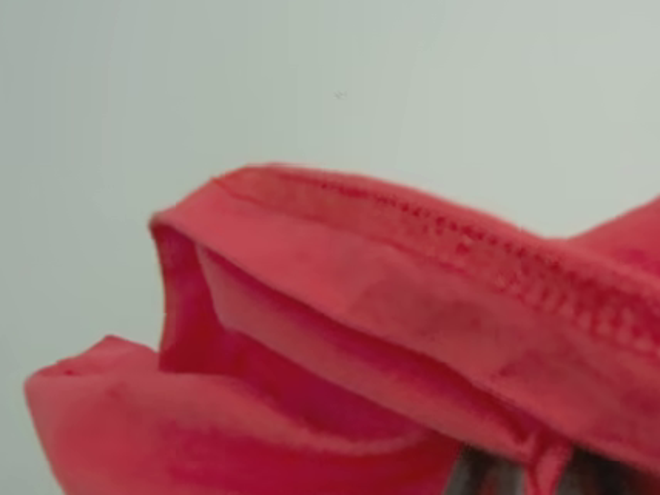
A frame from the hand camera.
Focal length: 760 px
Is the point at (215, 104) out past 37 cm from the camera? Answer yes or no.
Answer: Yes
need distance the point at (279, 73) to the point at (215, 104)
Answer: 5.0 cm
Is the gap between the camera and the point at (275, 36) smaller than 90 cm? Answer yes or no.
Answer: Yes
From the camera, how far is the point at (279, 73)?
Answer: 57.7 cm
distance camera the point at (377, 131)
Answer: 59.3 cm
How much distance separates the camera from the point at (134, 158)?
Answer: 58.4 cm
